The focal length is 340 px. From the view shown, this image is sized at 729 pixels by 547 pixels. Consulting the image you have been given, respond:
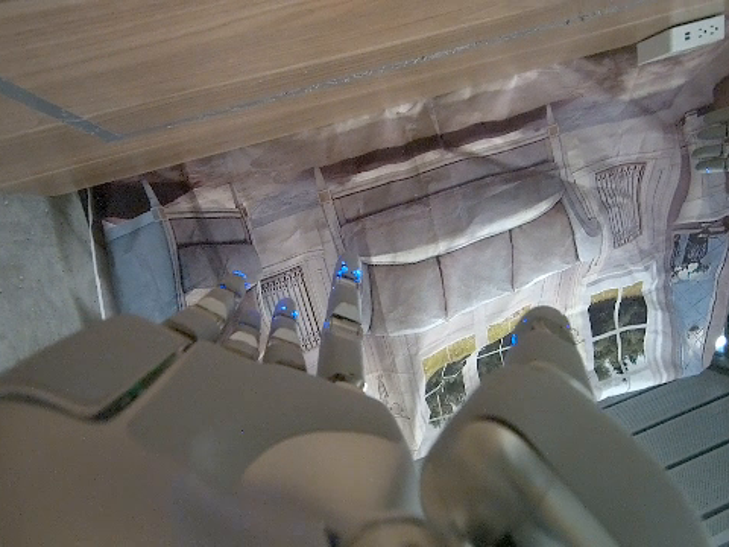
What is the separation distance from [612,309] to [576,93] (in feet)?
1.709

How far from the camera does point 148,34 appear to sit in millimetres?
227

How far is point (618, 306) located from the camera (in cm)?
100.1

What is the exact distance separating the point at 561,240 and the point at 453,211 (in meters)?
0.285

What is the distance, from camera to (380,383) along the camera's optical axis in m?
0.891

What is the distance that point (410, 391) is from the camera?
88.1 cm

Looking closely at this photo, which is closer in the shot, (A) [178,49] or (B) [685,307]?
(A) [178,49]

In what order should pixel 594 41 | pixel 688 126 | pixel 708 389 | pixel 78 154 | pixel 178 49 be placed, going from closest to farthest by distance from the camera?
pixel 178 49
pixel 78 154
pixel 594 41
pixel 688 126
pixel 708 389

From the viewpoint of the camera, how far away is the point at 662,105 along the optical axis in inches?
35.61

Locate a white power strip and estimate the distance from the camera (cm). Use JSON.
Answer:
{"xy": [682, 37], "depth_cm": 82.5}

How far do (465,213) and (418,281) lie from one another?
168mm

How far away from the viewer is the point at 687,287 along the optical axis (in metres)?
1.044

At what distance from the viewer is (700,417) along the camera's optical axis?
1825mm

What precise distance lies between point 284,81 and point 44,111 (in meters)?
0.241

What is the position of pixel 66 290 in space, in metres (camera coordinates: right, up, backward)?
(-0.569, -0.030, -0.579)

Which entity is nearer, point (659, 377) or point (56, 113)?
point (56, 113)

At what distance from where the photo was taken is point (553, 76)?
83.9 centimetres

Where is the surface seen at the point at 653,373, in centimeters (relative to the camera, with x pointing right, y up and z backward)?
(79.5, -26.0, -105.1)
